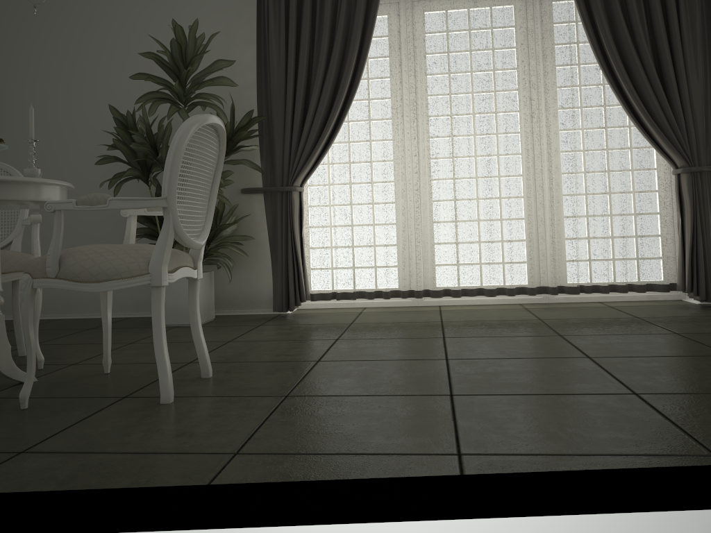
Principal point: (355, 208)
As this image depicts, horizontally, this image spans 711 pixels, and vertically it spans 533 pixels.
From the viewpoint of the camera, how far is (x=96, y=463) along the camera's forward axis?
62.6 inches

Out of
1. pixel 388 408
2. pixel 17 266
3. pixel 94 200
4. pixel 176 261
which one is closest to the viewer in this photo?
pixel 388 408

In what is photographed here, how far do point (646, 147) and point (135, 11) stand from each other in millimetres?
4060

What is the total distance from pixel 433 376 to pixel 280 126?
102 inches

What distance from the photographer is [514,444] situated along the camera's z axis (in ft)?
5.30

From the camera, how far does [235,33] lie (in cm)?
485

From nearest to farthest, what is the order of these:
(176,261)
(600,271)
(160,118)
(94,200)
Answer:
(94,200)
(176,261)
(600,271)
(160,118)

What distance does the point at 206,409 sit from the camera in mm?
2074

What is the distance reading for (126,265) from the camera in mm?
2187

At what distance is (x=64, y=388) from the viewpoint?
2462mm

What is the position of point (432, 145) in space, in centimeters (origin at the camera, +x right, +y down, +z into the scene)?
(57, -47, 453)

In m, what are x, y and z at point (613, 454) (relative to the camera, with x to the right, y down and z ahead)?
(0.64, 0.61, 1.52)

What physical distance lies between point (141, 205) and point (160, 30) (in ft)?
10.5

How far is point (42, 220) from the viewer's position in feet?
16.3

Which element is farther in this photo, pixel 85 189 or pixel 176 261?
pixel 85 189

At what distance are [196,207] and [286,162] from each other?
6.77 ft

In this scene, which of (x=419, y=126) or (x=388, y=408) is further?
(x=419, y=126)

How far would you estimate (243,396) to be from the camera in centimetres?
222

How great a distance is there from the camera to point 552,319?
385 cm

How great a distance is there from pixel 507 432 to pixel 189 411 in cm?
104

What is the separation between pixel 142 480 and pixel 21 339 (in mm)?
2179

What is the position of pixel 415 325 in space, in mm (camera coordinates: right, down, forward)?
(375, 729, 3831)
